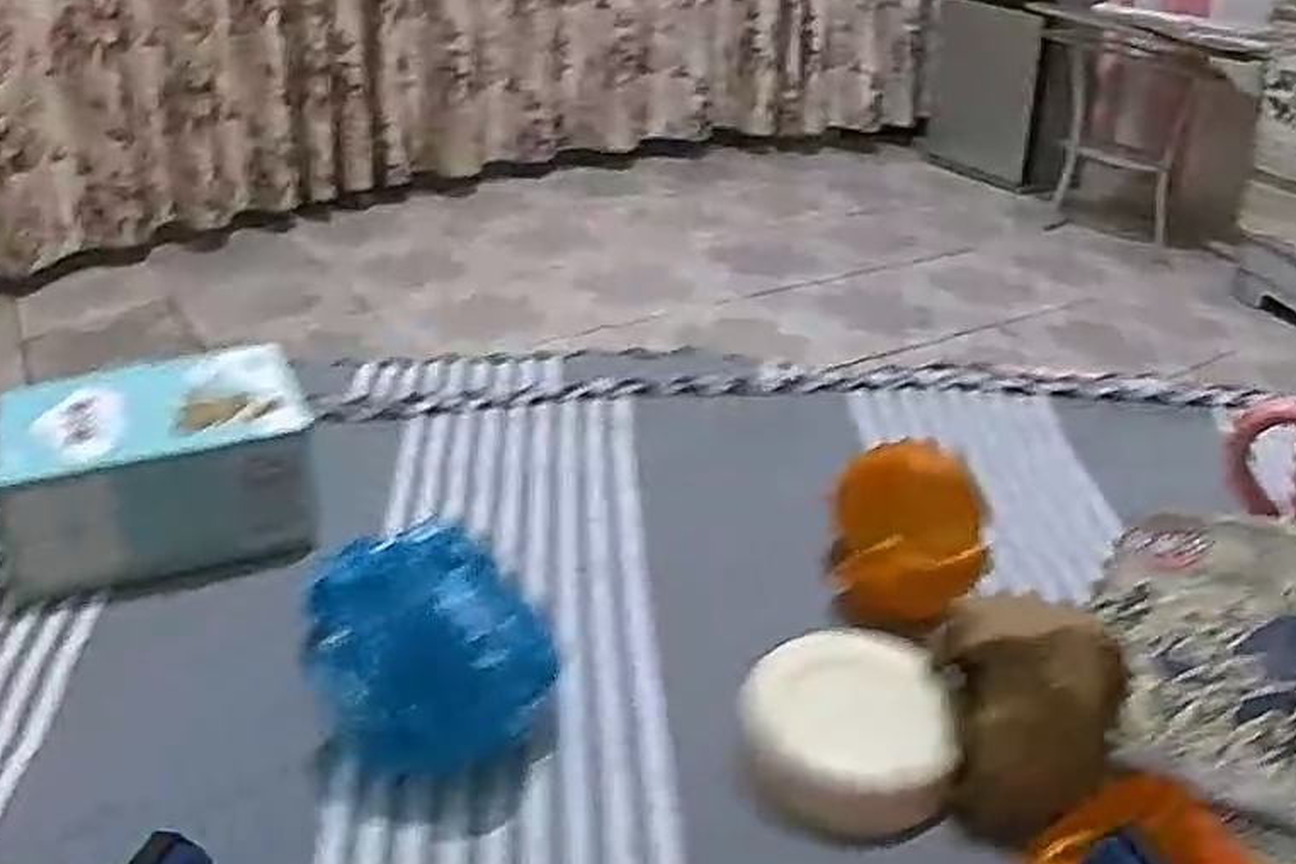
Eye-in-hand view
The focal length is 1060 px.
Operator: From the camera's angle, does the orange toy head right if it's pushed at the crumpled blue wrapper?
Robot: no
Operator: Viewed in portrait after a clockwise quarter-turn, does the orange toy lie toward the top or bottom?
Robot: bottom
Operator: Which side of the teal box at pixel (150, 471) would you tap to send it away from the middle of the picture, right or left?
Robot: right
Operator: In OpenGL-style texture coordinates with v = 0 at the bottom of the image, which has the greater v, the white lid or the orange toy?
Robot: the orange toy
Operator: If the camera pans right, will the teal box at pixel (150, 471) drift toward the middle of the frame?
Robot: no
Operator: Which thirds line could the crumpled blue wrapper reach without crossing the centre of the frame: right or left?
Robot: left
